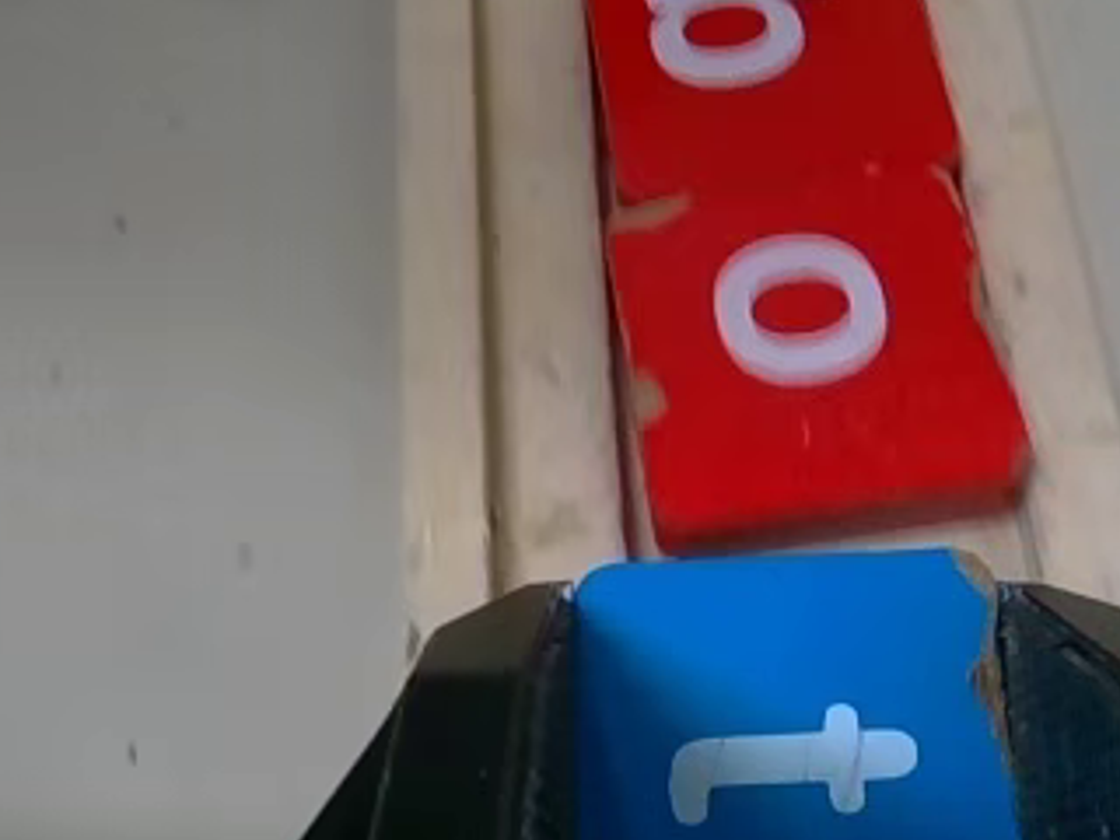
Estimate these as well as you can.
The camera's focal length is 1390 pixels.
[request] How wide does the red letter block at (806, 348) measure (m)?
[reply] 0.028 meters
[request] If I'm looking through this camera, how far away is the red letter block at (806, 348) (m)?
[reply] 0.112 meters
